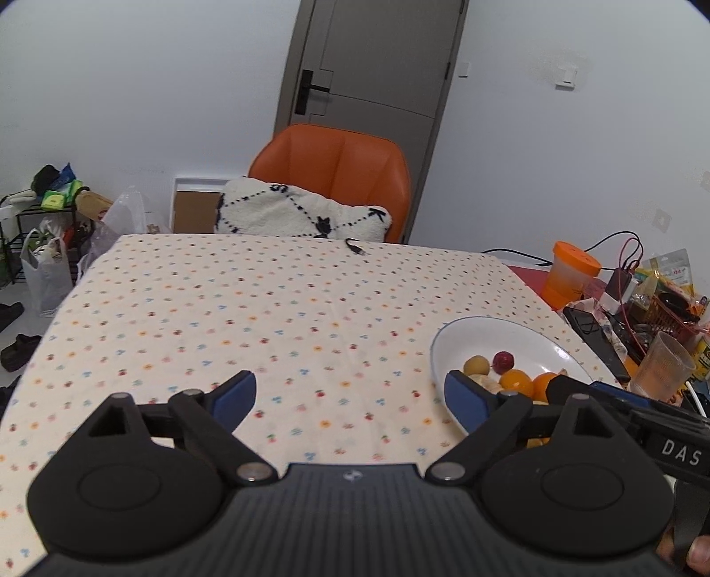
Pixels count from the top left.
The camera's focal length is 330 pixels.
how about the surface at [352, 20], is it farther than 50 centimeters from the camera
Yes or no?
yes
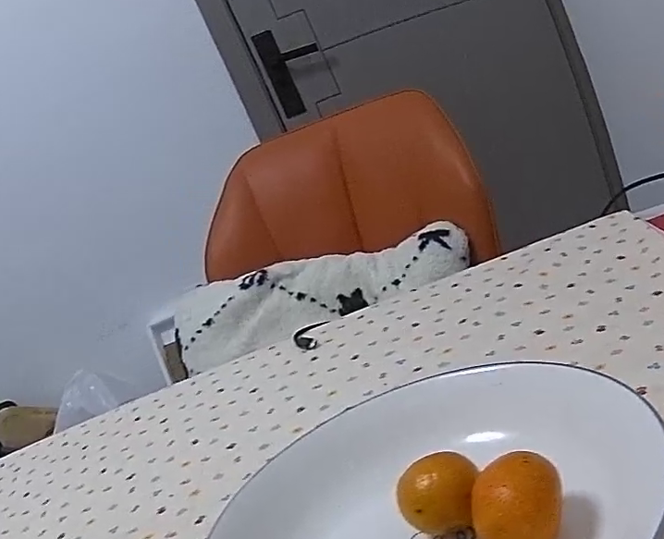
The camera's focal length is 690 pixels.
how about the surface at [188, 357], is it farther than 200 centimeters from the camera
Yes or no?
no
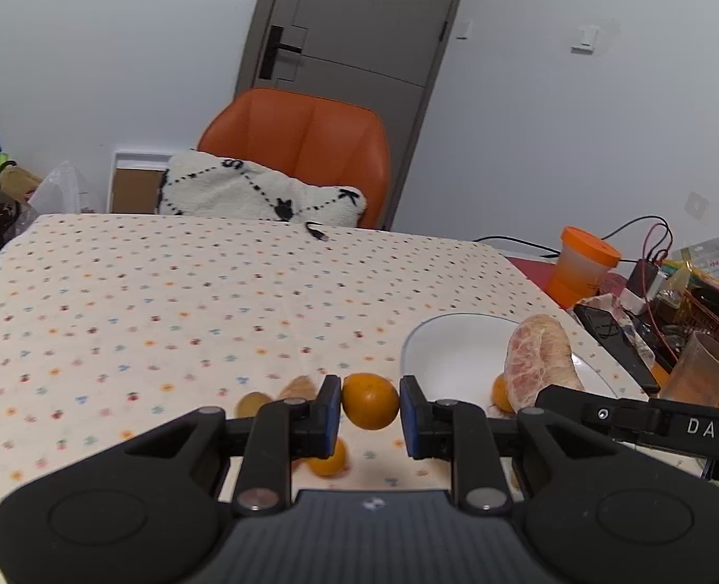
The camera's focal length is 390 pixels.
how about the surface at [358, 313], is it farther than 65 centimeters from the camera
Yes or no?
no
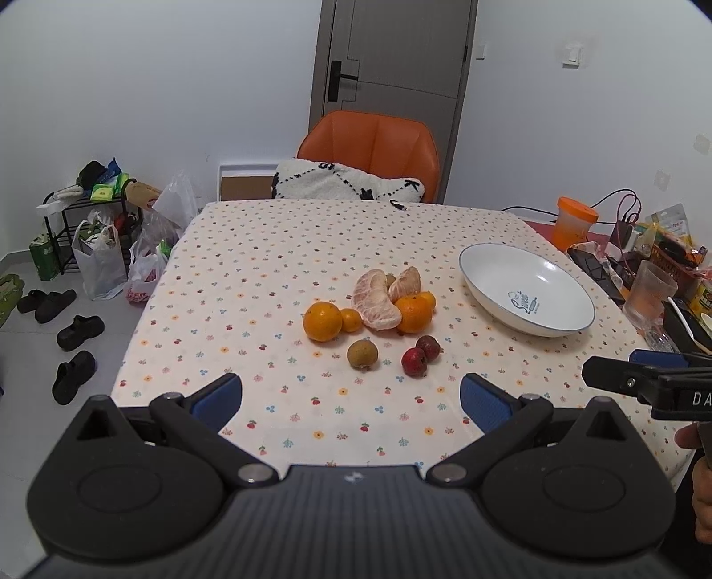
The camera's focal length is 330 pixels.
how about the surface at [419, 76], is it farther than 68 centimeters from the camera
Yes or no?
yes
